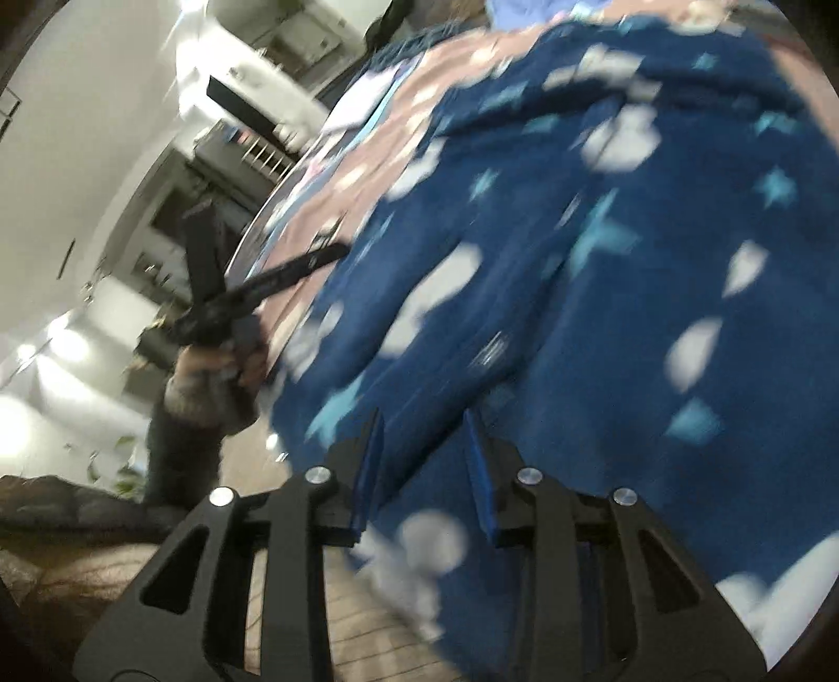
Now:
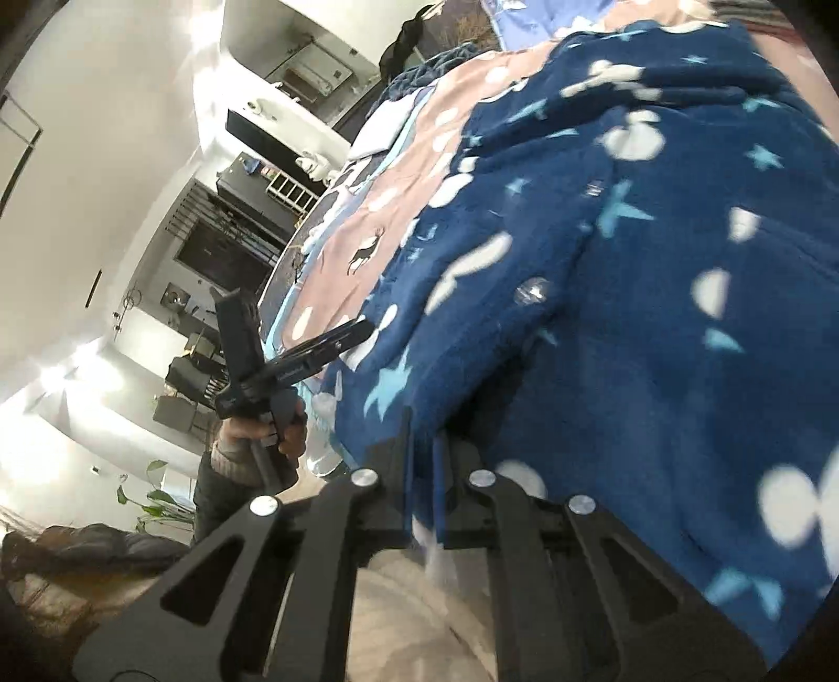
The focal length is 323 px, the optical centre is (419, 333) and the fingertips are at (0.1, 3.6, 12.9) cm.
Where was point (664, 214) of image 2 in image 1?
[648, 246]
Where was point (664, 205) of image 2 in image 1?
[648, 233]
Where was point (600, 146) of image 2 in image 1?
[580, 147]
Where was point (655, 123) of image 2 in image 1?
[647, 127]
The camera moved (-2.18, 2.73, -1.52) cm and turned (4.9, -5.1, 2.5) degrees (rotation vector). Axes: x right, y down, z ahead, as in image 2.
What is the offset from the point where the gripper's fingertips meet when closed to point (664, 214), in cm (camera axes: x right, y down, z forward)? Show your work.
Same point in image 1: (648, 246)
Lens distortion: too large to triangulate
Depth by eye ≈ 13.1 cm
Right of the camera ≈ 13.5 cm
Down from the camera ≈ -6.6 cm
From the fingertips = (right, down, depth) − fingertips = (13.5, -6.6, 13.1) − (0.1, 3.6, 12.9) = (13.4, -10.2, 0.2) cm
Between the fingers? no
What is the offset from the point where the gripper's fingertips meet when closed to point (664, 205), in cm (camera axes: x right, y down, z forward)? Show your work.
Same point in image 1: (648, 233)
Lens distortion: too large to triangulate
Depth by eye ≈ 13.2 cm
Right of the camera ≈ 13.8 cm
Down from the camera ≈ -7.2 cm
From the fingertips = (right, down, depth) − fingertips = (13.8, -7.2, 13.2) − (0.1, 3.6, 12.9) = (13.7, -10.8, 0.3) cm
Between the fingers? no
